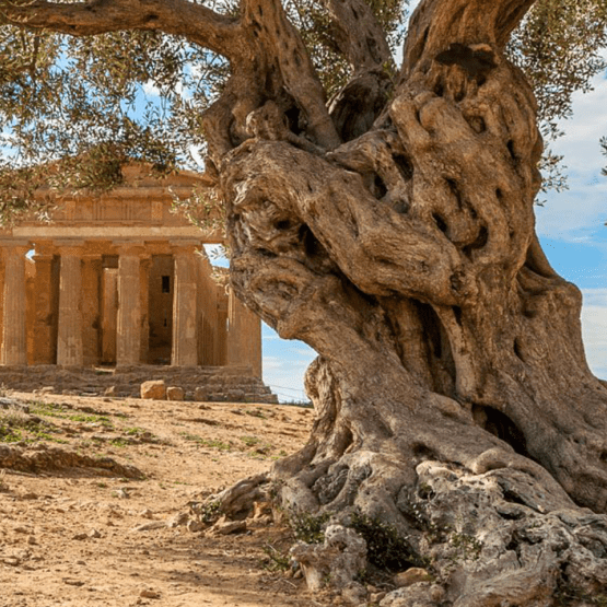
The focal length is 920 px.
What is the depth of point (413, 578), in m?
5.539
